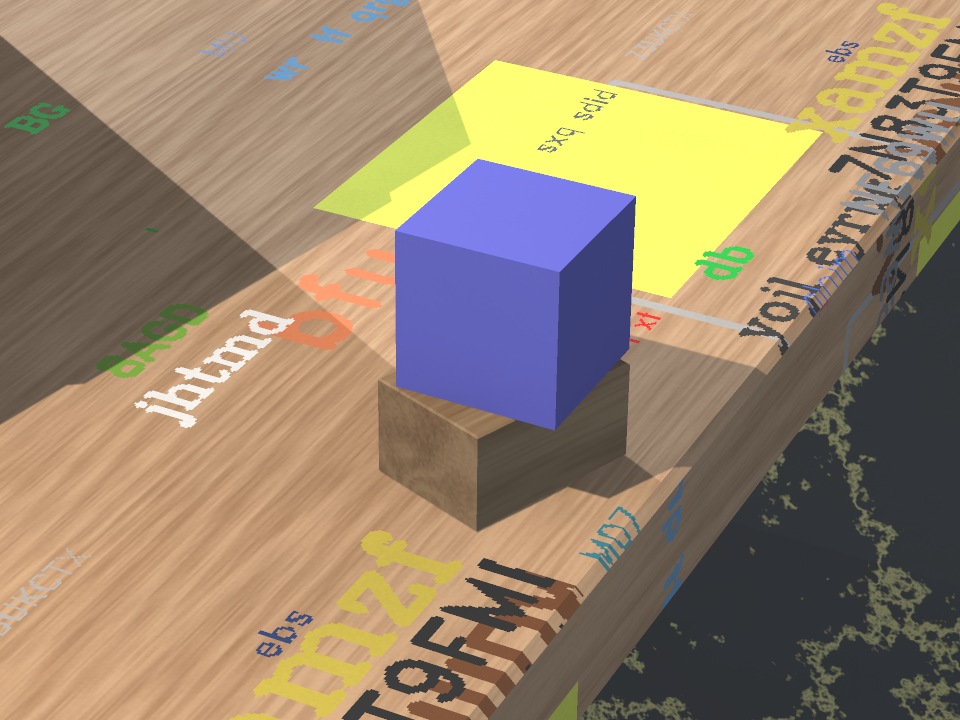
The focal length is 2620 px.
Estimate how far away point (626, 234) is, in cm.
46.8
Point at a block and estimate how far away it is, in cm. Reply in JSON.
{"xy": [514, 292], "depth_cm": 45.0}
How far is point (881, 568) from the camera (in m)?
0.99
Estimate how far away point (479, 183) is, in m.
0.47
